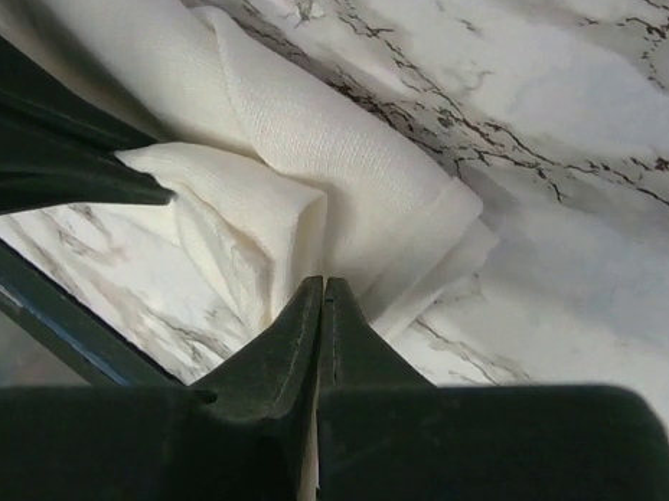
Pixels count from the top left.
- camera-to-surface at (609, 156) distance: 111 millimetres
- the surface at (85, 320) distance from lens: 381 millimetres
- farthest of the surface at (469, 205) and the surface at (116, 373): the surface at (116, 373)
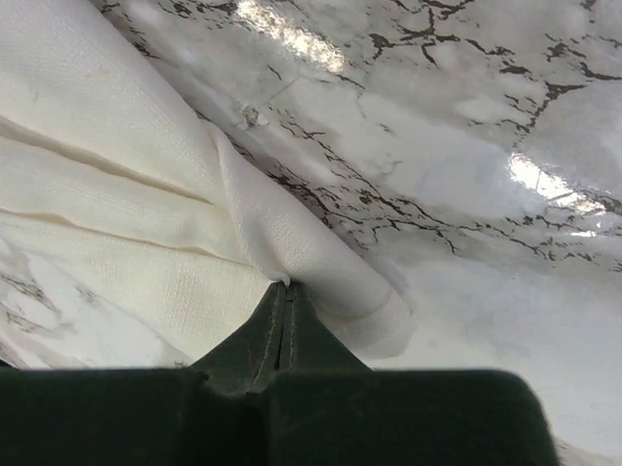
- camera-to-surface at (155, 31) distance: 124 millimetres
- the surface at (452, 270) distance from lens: 136 millimetres
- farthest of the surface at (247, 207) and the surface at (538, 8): the surface at (247, 207)
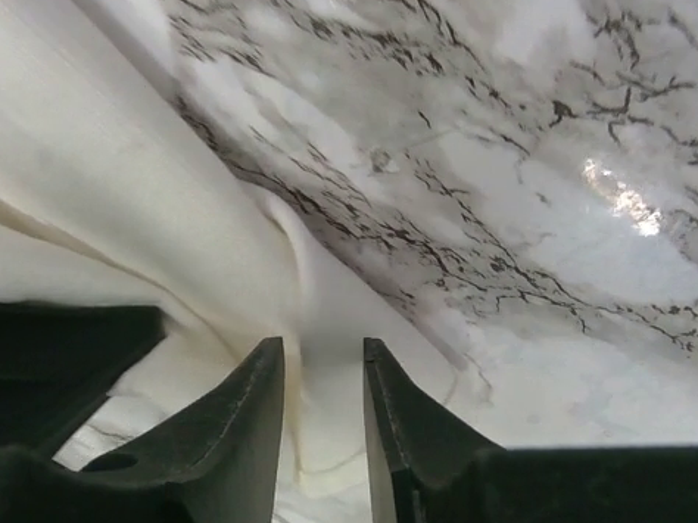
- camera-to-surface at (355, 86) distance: 132 millimetres
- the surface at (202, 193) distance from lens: 151 millimetres
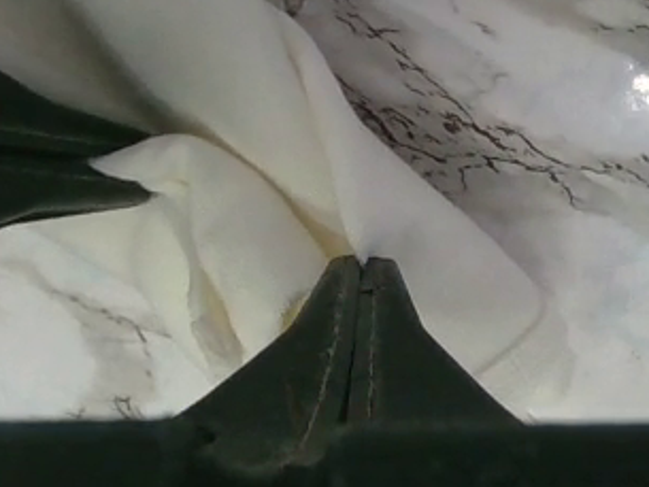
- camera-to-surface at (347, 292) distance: 127 millimetres
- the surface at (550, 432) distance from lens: 34 millimetres
